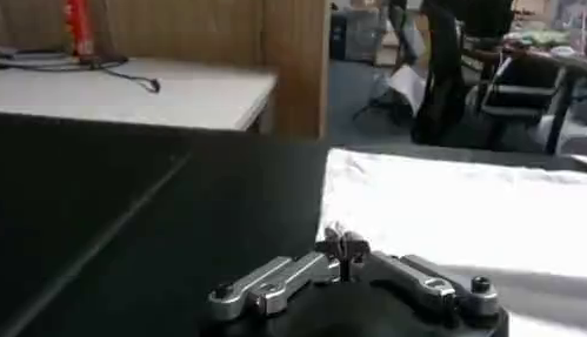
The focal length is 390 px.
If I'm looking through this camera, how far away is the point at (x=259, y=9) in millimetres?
1238 mm
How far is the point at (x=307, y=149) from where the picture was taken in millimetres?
542 mm
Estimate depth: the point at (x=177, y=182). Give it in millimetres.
449 mm
